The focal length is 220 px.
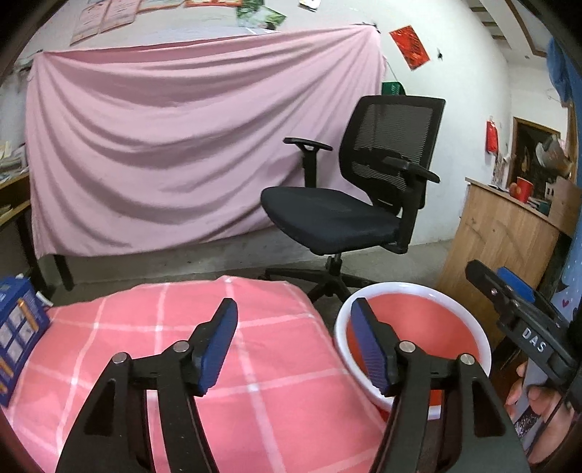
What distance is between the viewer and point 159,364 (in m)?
0.06

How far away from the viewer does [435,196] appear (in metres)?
1.61

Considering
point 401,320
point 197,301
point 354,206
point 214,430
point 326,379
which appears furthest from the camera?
point 354,206

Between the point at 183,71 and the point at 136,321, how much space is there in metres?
0.95

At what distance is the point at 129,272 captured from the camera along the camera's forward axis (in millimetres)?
976

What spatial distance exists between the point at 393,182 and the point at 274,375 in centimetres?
81.7

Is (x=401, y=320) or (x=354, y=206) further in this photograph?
(x=354, y=206)

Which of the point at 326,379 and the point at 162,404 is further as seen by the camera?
the point at 326,379

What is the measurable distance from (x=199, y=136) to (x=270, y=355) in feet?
2.88

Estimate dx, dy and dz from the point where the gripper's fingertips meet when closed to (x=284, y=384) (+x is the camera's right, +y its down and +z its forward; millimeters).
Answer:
(-7, 102, 59)

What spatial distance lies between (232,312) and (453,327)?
1.394 ft

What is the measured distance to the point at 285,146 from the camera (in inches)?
37.65

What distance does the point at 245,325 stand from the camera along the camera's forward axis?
269 mm

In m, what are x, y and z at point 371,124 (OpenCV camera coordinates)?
(0.339, -0.518, 0.811)

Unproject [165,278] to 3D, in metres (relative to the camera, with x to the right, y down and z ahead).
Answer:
(-0.684, 0.180, 1.060)

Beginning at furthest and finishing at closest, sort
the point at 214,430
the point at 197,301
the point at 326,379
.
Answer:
the point at 197,301, the point at 326,379, the point at 214,430

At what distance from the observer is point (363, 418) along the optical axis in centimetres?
15.7

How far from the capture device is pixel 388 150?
751 millimetres

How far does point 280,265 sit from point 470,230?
99.8cm

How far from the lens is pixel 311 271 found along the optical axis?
0.99 meters

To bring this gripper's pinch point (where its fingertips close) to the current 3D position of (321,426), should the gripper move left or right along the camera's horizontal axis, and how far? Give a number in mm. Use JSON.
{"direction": "right", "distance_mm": 26}

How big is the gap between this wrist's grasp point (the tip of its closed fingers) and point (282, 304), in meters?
0.20

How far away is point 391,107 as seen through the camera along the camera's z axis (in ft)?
2.39

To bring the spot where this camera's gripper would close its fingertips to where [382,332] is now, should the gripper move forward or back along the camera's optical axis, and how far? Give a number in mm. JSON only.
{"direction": "back", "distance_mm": 47}

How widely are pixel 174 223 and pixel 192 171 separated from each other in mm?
245

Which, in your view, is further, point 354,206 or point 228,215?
point 228,215

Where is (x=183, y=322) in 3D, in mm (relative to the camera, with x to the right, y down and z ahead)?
(-141, 101, 254)
